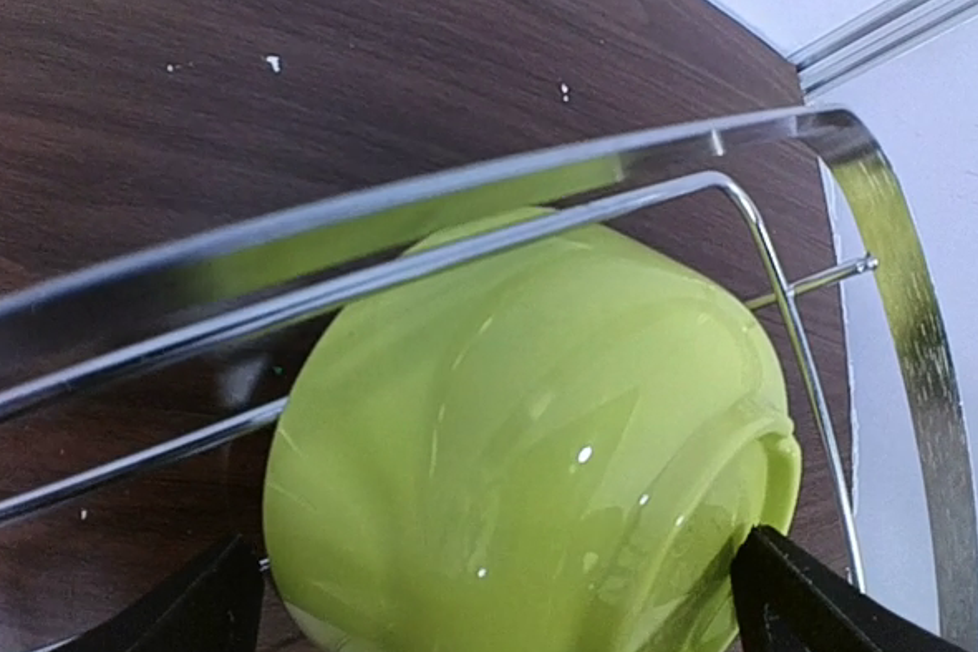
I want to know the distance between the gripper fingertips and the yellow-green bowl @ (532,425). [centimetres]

4.2

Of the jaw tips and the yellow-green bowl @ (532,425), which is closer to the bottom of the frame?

the jaw tips

